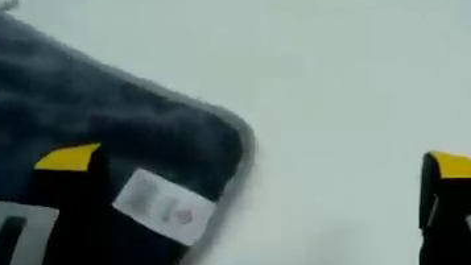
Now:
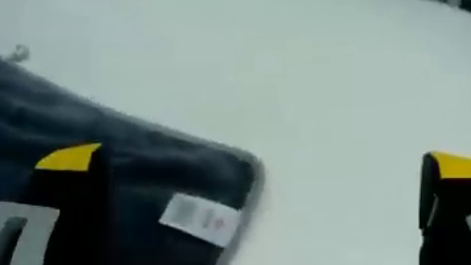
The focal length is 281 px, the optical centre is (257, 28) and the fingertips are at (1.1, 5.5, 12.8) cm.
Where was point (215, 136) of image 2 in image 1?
[201, 91]
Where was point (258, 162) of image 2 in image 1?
[248, 130]
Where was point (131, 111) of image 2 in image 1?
[110, 60]
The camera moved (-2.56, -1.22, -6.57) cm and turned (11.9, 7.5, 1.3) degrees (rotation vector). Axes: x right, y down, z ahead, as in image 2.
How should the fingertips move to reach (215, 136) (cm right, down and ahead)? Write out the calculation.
Match in image 1: (201, 91)
Lens distortion: small
Without the rotation = (201, 91) rotated by (-11.9, -7.5, -1.3) degrees = (158, 162)
Parallax in x = 158 − 215 = -57 px
Pixels from centre = 158 − 257 = -99 px
Depth = (focal length × move right − pixels from centre × move ahead) ÷ parallax = (281 × (-2.56) − (-99) × (-6.57)) ÷ (-57) = (-719.36 − 650.43) ÷ (-57) = -1369.79 ÷ (-57) = 24.0 cm
Right of the camera ≈ -3.8 cm
Down from the camera ≈ 9.9 cm
From the fingertips = (right, down, depth) − fingertips = (-3.8, 9.9, 24.0) − (1.1, 5.5, 12.8) = (-4.9, 4.4, 11.2) cm
If I closed now, would that point be between the fingertips? no
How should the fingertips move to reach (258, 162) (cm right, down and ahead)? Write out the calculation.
Match in image 1: (248, 130)
Lens distortion: too large to triangulate
Estimated depth ≈ 22.0 cm
Right of the camera ≈ 0.2 cm
Down from the camera ≈ 11.5 cm
From the fingertips = (right, down, depth) − fingertips = (0.2, 11.5, 22.0) − (1.1, 5.5, 12.8) = (-0.9, 6.0, 9.2) cm
If I closed now, would that point be between the fingertips? no
